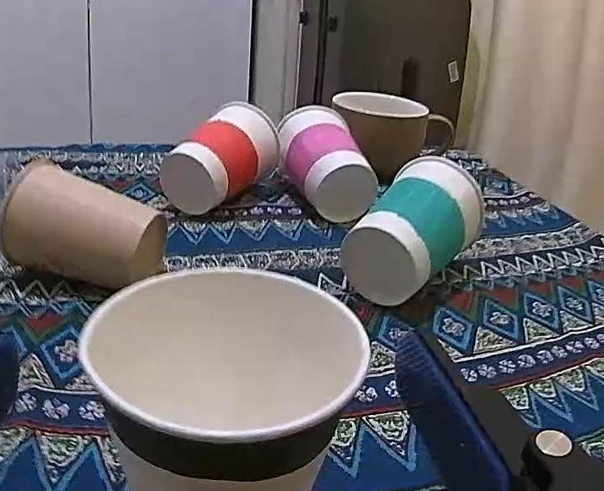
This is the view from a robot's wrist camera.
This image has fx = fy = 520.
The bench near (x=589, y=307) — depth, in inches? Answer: Approx. 13.0 in.
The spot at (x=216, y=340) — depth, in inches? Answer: Approx. 6.0 in.
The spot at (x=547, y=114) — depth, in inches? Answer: Approx. 39.4 in.
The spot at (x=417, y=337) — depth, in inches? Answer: Approx. 4.5 in.
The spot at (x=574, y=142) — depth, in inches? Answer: Approx. 37.0 in.
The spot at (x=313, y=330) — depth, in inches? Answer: Approx. 5.9 in.
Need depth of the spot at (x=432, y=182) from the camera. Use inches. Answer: Approx. 12.9 in.
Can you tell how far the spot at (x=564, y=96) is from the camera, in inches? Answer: Approx. 37.2 in.
